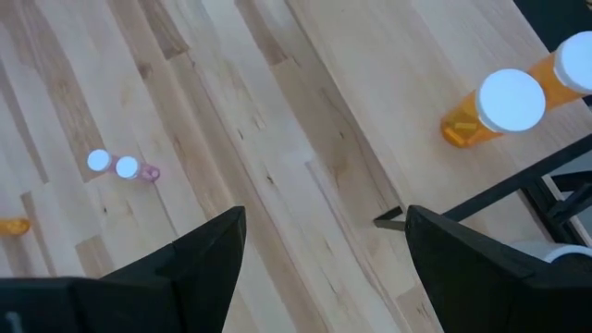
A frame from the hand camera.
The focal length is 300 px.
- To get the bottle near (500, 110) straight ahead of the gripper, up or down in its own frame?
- Up
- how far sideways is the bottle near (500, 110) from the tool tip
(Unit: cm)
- Right: 12.8 cm
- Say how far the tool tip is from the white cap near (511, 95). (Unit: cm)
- 18.0 cm
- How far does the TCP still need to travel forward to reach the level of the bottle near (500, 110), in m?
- 0.110 m
